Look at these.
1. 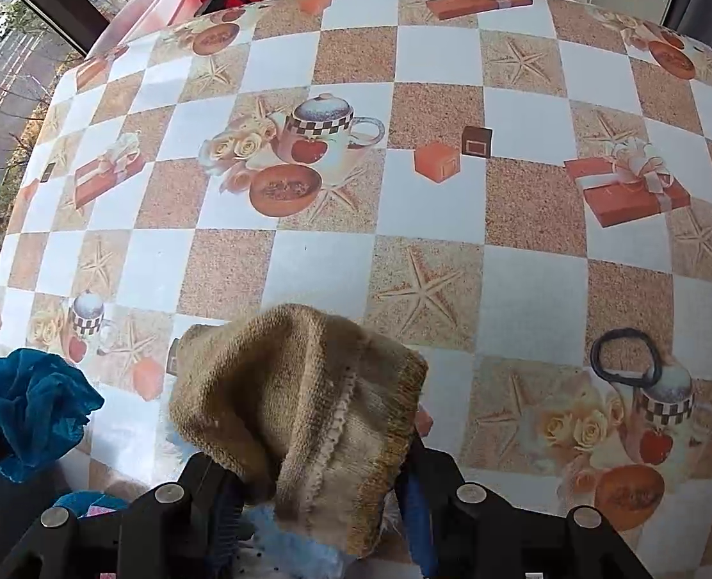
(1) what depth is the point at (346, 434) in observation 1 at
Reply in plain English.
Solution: I'd say 8.5 centimeters.
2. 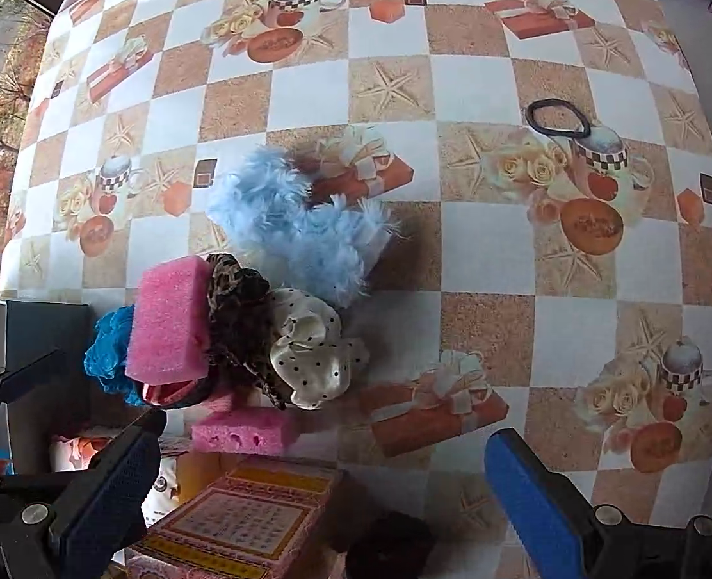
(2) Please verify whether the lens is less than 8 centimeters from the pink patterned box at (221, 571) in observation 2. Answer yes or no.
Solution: no
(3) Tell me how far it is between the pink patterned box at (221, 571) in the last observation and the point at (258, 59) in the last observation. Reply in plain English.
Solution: Just about 37.0 centimeters.
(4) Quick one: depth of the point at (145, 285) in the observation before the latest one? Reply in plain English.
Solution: Approximately 26.6 centimeters.
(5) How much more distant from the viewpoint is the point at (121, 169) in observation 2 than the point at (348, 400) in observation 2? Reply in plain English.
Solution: 5.3 centimeters farther.
